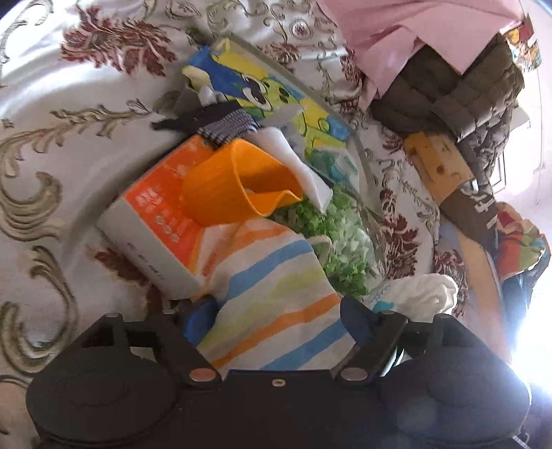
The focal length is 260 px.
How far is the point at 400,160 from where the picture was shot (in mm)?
530

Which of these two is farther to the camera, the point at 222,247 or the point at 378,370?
the point at 222,247

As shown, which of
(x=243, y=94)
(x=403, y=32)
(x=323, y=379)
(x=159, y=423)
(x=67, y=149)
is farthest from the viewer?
(x=403, y=32)

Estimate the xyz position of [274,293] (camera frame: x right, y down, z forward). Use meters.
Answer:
(-0.003, 0.030, 0.139)

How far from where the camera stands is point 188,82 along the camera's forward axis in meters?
0.212

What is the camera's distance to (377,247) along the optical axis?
1.063 ft

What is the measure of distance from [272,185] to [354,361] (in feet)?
0.528

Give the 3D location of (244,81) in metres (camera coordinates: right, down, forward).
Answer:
(-0.056, -0.252, 0.357)

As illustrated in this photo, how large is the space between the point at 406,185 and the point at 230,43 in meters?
0.477

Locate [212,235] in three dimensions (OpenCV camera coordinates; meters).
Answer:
(-0.044, -0.002, 0.165)

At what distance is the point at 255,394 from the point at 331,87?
635mm

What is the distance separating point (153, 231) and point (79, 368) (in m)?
0.088

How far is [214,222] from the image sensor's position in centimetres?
15.6

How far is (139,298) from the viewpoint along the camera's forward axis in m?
0.141

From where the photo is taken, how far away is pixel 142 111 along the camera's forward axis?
187 millimetres

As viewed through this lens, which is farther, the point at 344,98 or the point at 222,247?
the point at 344,98

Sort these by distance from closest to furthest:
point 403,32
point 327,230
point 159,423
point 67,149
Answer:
point 159,423
point 67,149
point 327,230
point 403,32

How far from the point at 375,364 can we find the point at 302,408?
0.026 m

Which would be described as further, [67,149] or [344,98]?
[344,98]

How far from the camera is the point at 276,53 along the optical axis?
41.5cm

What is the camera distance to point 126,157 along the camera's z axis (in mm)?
150

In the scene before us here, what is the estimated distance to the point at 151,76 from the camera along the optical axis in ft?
0.686

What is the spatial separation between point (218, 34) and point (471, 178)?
0.704m
